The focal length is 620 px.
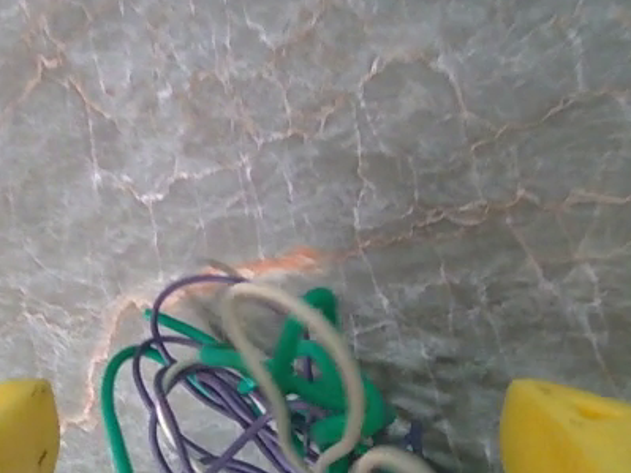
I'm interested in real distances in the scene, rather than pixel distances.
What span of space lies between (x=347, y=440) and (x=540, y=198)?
0.061m

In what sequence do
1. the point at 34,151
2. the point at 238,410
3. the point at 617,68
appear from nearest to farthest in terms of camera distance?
1. the point at 617,68
2. the point at 238,410
3. the point at 34,151

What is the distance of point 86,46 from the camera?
19.8 centimetres

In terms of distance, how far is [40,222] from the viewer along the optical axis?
21.3 cm

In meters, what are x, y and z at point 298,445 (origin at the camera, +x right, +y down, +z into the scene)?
(-0.004, 0.046, 0.141)

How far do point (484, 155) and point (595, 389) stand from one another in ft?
0.159

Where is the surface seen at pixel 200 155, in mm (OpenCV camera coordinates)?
(-33, -23, 171)

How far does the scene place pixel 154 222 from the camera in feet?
0.597

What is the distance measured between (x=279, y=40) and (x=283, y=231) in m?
0.049

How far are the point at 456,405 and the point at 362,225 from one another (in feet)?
0.141

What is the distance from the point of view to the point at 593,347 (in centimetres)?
11.9

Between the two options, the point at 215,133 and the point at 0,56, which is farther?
the point at 0,56

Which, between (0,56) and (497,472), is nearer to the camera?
(497,472)

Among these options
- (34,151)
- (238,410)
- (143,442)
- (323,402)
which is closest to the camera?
(323,402)

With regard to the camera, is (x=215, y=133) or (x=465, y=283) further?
(x=215, y=133)

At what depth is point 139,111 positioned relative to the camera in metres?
0.184

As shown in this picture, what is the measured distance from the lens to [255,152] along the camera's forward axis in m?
0.161

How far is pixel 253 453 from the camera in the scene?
0.527 feet

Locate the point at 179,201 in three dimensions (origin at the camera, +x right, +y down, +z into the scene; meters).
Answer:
(-0.039, -0.010, 0.176)

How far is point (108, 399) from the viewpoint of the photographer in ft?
0.608

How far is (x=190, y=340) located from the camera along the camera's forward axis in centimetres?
17.4

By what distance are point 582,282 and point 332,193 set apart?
57 millimetres

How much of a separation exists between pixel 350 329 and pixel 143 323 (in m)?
0.071
